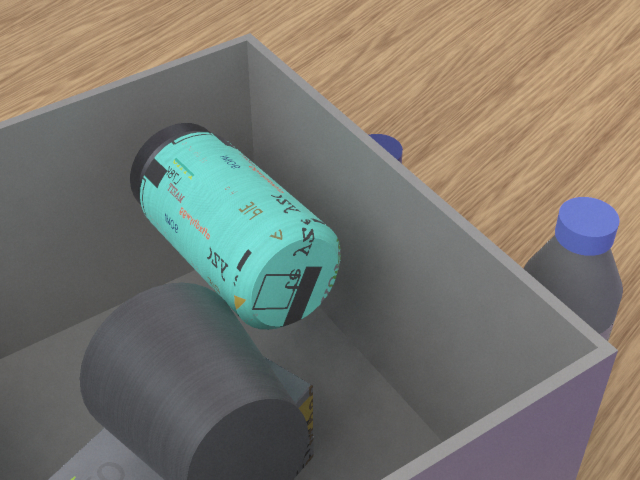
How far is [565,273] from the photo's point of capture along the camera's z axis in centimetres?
50.4

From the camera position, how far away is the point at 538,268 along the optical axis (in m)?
0.518

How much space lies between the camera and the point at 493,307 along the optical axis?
475 millimetres

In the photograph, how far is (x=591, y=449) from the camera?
58.1cm

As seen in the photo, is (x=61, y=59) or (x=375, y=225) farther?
(x=61, y=59)

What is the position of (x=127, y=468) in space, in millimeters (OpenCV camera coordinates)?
(-96, 114, 488)

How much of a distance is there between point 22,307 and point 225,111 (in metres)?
0.176

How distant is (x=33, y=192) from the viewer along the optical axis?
56.4 cm

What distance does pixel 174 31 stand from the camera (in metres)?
0.911

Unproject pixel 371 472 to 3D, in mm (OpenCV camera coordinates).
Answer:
(30, 134, 567)

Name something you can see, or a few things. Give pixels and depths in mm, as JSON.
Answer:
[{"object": "cup", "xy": [191, 389], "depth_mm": 416}]

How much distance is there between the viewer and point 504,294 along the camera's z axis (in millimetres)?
462

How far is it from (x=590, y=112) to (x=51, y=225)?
0.462 meters

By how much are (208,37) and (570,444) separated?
0.575 meters

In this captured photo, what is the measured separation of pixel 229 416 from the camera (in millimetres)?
404

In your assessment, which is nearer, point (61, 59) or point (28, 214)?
point (28, 214)

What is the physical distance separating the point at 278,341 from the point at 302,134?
0.143 metres

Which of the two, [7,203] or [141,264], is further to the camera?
[141,264]
